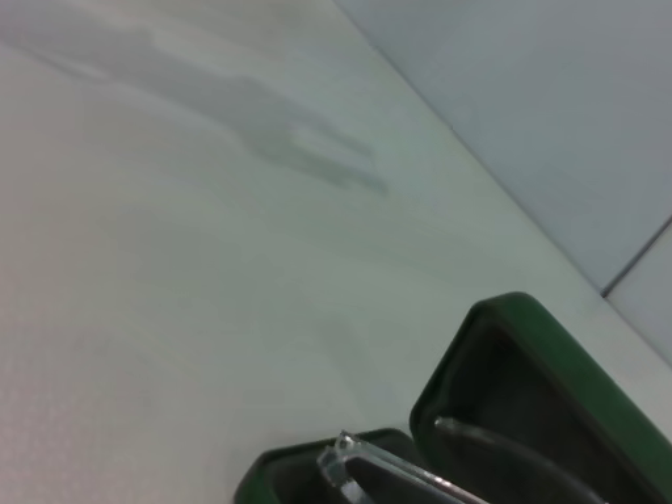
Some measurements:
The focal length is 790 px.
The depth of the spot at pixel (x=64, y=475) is 0.194 metres.
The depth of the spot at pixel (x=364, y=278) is 0.353 metres.
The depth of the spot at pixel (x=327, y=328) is 0.305 metres.
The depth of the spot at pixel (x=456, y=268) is 0.416 metres.
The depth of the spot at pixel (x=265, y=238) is 0.335 metres.
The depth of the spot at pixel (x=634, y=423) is 0.192 metres.
